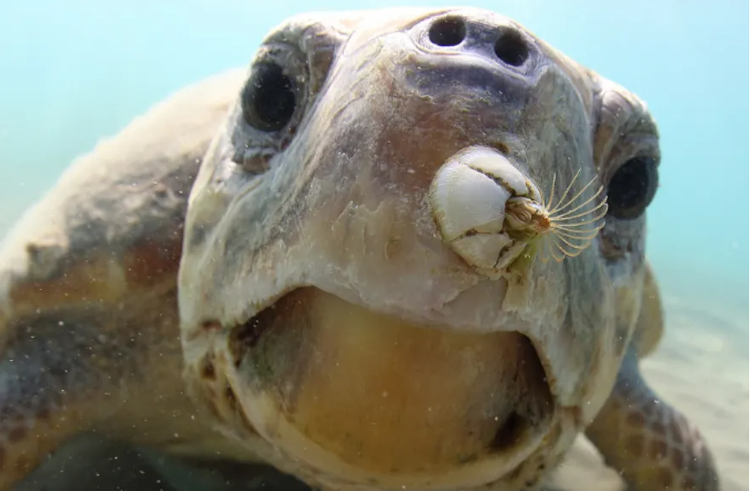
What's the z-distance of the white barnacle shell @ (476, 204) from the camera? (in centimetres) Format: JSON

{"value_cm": 30.6}

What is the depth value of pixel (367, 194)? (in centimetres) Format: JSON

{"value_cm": 33.8}

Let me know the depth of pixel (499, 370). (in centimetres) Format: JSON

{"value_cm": 36.8}

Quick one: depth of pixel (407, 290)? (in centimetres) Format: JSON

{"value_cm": 32.7}

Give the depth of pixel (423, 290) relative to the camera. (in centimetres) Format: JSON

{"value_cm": 32.5}

